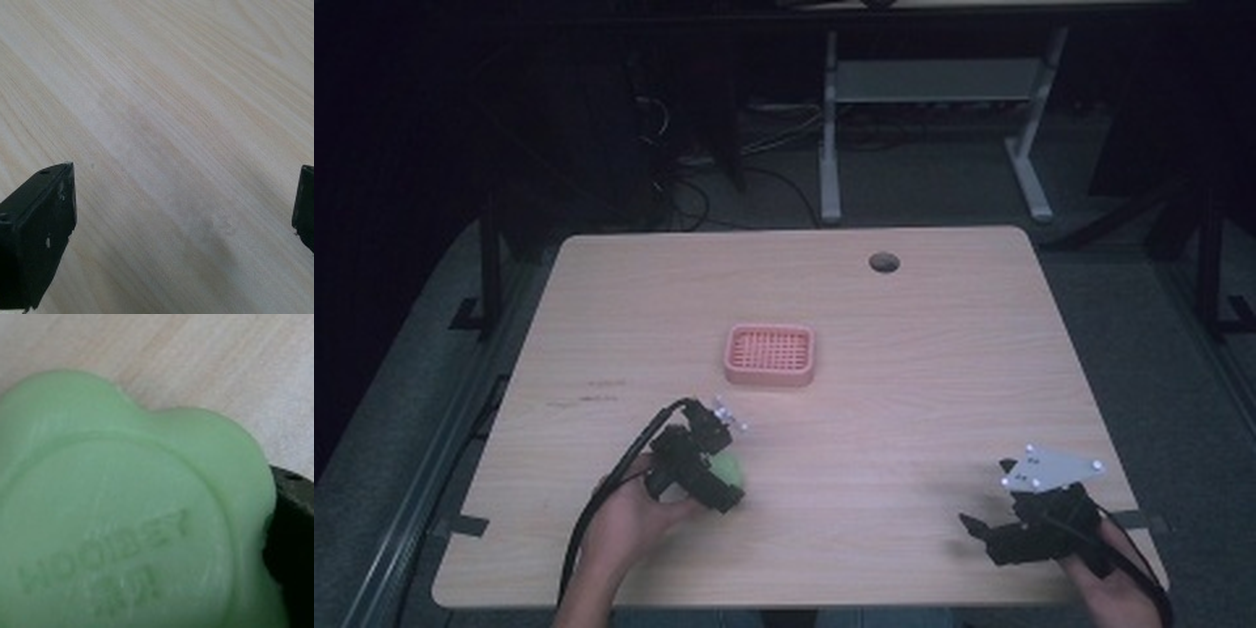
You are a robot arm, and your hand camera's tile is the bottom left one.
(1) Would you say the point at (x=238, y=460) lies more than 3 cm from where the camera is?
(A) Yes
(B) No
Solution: A
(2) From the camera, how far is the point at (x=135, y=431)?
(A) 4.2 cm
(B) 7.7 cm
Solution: B
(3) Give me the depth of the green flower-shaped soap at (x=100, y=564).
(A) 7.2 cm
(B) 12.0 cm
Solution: A
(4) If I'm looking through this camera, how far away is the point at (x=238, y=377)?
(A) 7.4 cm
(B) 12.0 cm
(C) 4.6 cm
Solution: B
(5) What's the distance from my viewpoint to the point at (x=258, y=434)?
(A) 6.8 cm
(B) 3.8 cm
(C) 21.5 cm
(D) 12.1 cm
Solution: D
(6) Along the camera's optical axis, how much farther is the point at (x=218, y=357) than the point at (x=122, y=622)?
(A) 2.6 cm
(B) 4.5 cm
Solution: B
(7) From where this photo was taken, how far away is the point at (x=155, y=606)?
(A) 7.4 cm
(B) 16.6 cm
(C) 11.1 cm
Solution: A
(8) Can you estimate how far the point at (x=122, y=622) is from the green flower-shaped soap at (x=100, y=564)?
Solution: 0.9 cm.
